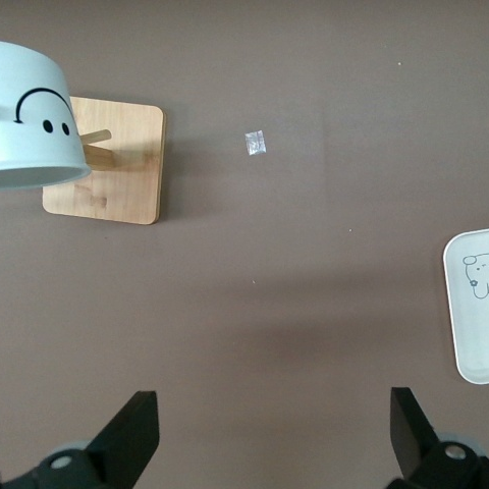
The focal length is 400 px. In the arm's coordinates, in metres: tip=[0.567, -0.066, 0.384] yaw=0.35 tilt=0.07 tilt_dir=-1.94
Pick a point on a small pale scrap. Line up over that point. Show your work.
Small pale scrap: at (256, 147)
Spot straight below the gripper: (307, 254)
Gap right in the picture ≈ -0.068 m
Gap up in the picture ≈ 0.146 m
Picture right, in the arm's axes = (cos(yaw), sin(yaw)) = (cos(0.35), sin(0.35)) = (0.939, 0.343)
Picture up, in the arm's axes = (-sin(yaw), cos(yaw)) = (-0.343, 0.939)
Move = gap right · picture right + gap up · picture up = -0.068 · (0.939, 0.343) + 0.146 · (-0.343, 0.939) = (-0.114, 0.114) m
Target = tip + move = (0.567, -0.066) + (-0.114, 0.114) = (0.453, 0.048) m
Distance to move = √((-0.114)² + 0.114²) = 0.161 m
Lined up before moving (within 0.02 m)? 0.161 ≥ 0.02, so no
